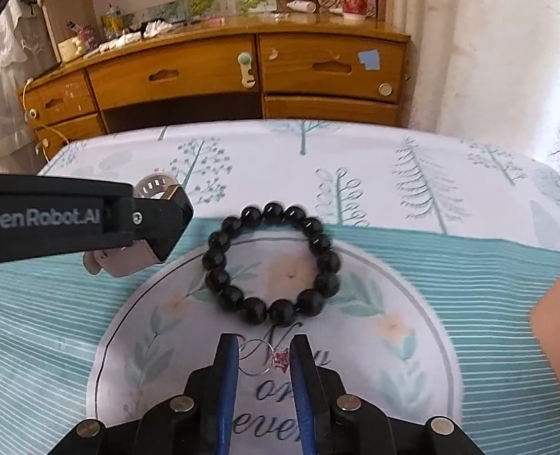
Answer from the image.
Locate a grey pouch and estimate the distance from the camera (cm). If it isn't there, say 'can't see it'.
can't see it

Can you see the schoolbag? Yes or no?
No.

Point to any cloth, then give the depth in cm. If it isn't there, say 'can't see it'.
(425, 277), 16 cm

